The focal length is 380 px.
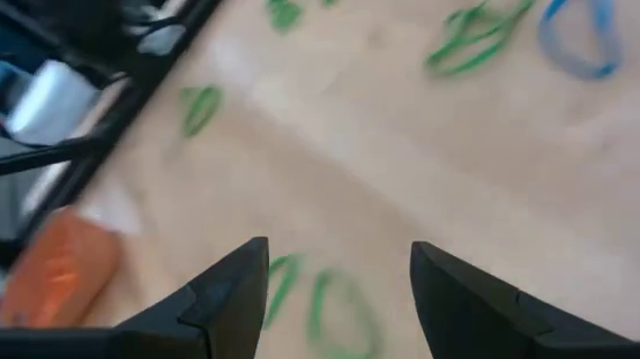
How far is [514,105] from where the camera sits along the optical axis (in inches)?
10.00

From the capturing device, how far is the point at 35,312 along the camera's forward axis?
451mm

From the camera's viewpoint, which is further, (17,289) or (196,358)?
(17,289)

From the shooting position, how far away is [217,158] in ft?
1.35

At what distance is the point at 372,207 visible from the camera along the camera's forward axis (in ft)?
0.93

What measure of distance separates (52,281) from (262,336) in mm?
327

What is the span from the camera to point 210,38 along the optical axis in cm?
53.4

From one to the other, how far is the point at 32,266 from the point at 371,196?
0.45 metres

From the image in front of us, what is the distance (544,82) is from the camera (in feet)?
0.82

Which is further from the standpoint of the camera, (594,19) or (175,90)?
(175,90)

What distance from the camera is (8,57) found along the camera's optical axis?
2017 mm

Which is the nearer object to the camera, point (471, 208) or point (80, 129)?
point (471, 208)

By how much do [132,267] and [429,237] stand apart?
13.47 inches

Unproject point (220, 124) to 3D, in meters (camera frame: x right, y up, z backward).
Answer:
(-0.118, 0.065, -0.437)

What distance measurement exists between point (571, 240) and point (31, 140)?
7.979 feet

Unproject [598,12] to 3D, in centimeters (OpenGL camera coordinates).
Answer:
(18.0, 10.8, -24.9)

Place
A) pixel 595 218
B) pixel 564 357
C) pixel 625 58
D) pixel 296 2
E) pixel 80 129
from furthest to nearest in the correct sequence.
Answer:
pixel 80 129
pixel 296 2
pixel 625 58
pixel 595 218
pixel 564 357

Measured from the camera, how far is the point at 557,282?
202 mm

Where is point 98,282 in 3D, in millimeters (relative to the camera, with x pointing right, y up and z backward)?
(-258, -120, -421)

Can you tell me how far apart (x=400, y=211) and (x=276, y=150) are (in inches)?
5.81

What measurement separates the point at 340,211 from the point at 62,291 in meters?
0.37

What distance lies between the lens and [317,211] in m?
0.31

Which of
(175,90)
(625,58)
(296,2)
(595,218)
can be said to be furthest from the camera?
(175,90)
